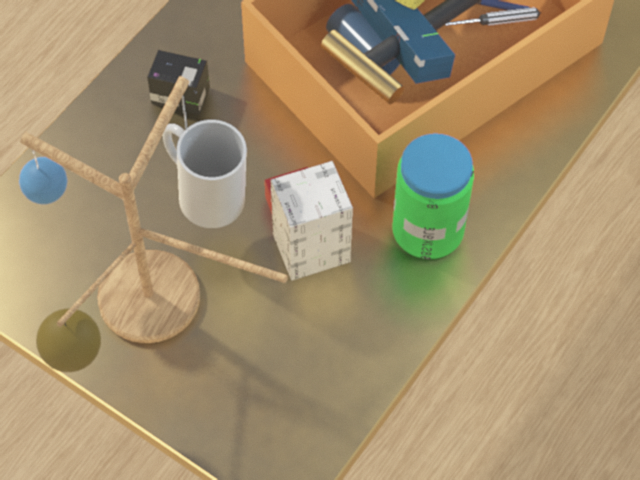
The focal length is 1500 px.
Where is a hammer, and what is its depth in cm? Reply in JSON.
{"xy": [386, 51], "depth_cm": 177.1}
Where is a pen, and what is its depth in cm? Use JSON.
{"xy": [502, 5], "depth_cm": 195.0}
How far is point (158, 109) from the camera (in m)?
1.881
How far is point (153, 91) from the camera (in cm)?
185.9
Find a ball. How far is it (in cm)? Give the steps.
Position in the image: (43, 181)
Edge pixels: (26, 164), (59, 197)
Span in the image = √((59 - 26)² + (197 - 164)²) = 47 px
Physical span ≈ 5.0 cm
Depth = focal length · physical span / span in the image = 1500 · 5.0 / 47 = 159.6 cm
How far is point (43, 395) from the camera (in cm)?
256.1
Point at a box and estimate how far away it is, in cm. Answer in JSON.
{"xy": [311, 220], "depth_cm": 165.7}
